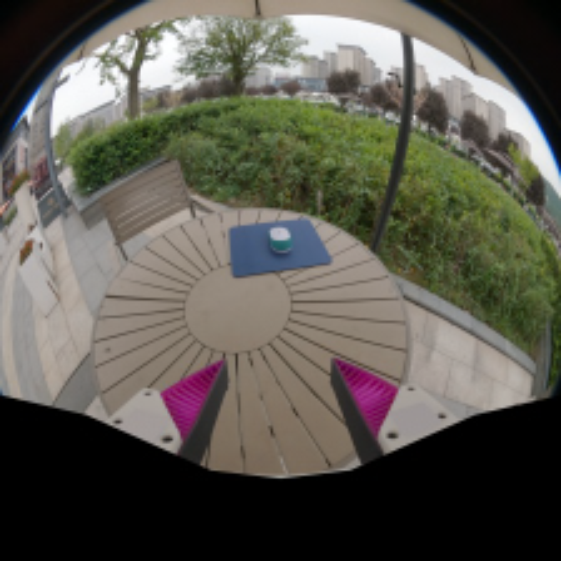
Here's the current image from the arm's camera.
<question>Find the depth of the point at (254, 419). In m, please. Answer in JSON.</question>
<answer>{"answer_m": 0.313}</answer>
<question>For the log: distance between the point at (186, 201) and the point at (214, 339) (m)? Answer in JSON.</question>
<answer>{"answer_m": 0.903}</answer>
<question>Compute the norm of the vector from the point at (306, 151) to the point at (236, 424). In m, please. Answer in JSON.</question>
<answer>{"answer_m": 1.942}</answer>
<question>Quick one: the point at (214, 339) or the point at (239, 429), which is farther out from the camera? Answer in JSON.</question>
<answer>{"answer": "point at (214, 339)"}</answer>
